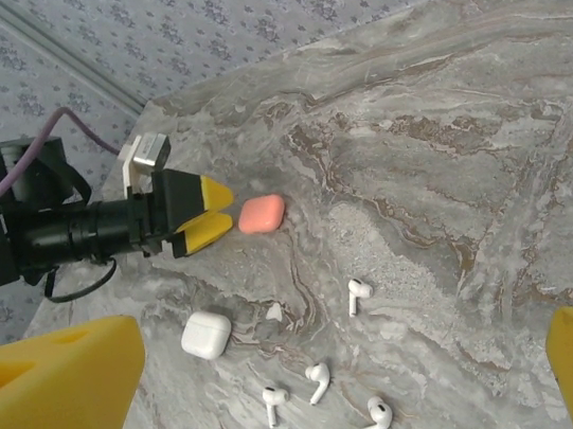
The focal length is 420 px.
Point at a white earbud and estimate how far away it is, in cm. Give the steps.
Pixel: (316, 373)
Opposite edges: (315, 364), (321, 398)
Apparent size = sqrt((321 - 315)^2 + (398 - 364)^2) = 35 px
Physical size: about 2.7 cm
Depth = focal length * physical size / apparent size = 420 * 2.7 / 35 = 32.4 cm
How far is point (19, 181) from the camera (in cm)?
33.3
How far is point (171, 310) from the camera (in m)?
0.504
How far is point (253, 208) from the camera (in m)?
0.486
